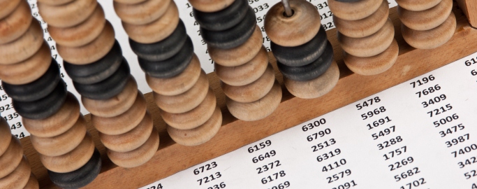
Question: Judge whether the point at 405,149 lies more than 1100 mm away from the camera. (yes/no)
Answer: no

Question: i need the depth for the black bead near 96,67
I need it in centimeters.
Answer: 40.4 cm

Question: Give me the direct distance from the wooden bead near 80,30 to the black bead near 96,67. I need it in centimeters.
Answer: 2.3 cm

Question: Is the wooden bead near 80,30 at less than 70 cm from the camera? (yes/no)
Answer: yes

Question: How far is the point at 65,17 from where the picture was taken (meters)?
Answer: 0.376 m

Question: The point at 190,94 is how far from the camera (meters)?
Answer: 0.436 m

